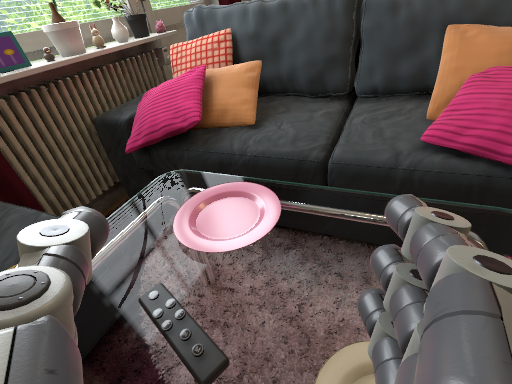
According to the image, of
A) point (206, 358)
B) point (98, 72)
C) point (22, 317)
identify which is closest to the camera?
point (22, 317)

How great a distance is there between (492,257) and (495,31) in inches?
48.39

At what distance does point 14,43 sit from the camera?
1.071m

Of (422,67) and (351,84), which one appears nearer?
(422,67)

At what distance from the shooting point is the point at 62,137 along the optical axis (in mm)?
1299

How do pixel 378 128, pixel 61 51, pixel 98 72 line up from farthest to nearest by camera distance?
pixel 98 72, pixel 61 51, pixel 378 128

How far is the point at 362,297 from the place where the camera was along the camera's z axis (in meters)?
0.168

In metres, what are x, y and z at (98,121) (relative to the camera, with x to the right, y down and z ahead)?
(-0.734, -0.328, 1.323)

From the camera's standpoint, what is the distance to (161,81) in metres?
1.771

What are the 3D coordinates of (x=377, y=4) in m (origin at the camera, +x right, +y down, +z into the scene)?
(0.463, -0.714, 1.082)

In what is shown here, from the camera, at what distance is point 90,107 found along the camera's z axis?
137.6cm

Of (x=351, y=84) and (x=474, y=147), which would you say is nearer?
(x=474, y=147)

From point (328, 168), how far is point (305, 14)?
28.50 inches

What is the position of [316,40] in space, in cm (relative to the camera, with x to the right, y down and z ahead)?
(25.6, -64.1, 120.1)

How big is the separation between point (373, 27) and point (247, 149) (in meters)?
0.703

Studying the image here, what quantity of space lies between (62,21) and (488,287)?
5.301 feet

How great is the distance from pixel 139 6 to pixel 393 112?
1.678m

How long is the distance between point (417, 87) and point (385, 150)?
1.511ft

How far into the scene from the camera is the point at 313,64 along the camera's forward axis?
48.87 inches

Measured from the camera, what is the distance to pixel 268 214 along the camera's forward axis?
2.066 feet

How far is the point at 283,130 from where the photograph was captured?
1.080 metres

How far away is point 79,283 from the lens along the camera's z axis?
0.107m

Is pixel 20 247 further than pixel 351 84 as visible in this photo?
No
